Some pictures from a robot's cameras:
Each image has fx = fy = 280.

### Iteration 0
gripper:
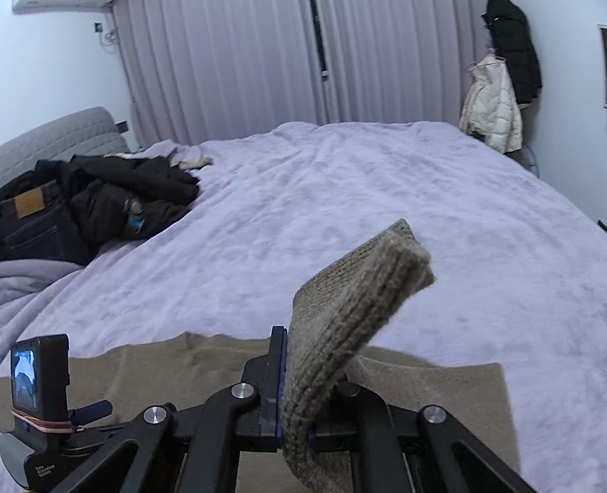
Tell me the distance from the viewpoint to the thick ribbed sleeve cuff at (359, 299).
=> 6 centimeters
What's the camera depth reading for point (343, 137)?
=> 109 centimeters
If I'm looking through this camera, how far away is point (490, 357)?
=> 25 centimeters

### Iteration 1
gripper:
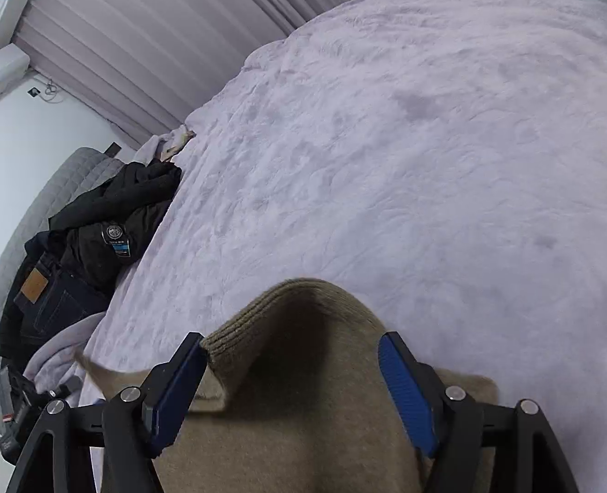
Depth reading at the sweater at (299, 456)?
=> 14 centimeters

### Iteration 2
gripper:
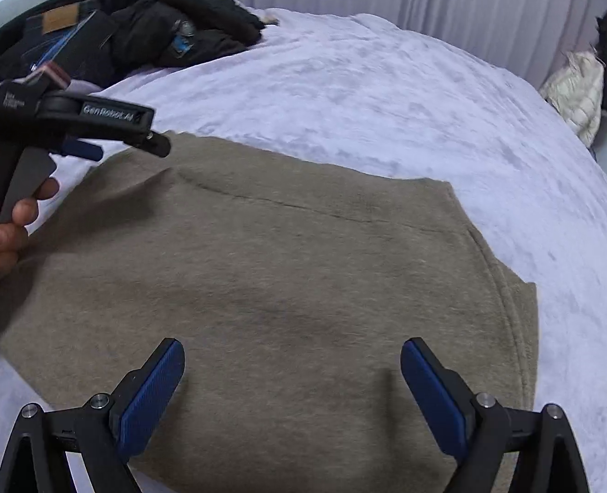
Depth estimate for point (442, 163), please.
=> 29 centimeters
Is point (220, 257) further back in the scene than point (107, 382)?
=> yes
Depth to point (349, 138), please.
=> 31 centimeters

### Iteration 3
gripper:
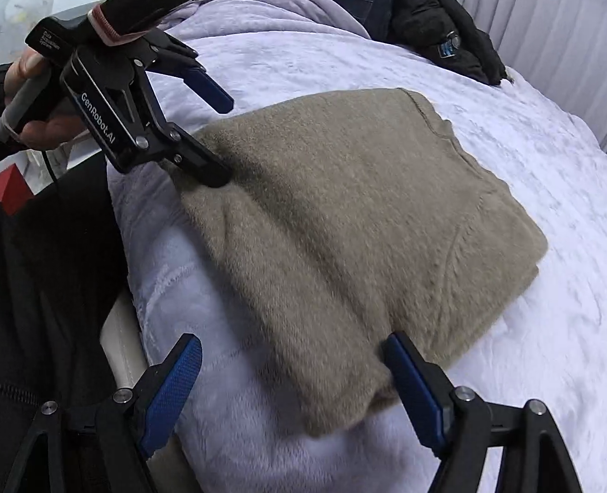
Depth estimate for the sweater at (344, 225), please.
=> 14 centimeters
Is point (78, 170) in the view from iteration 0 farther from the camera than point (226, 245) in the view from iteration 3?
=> yes
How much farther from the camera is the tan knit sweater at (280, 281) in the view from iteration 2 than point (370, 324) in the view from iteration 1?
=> 3 centimeters
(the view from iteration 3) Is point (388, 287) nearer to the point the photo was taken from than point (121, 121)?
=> no
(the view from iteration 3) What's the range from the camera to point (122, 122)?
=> 10 centimeters
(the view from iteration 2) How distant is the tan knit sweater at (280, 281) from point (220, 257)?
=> 4 centimeters
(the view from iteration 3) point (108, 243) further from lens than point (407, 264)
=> yes
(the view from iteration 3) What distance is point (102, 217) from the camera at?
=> 27 centimeters
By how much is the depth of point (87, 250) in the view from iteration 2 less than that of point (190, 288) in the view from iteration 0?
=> 27 centimeters
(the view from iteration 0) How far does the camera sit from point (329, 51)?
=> 142 centimeters
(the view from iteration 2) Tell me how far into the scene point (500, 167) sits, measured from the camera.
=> 30 centimeters
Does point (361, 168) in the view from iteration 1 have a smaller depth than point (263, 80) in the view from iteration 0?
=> yes
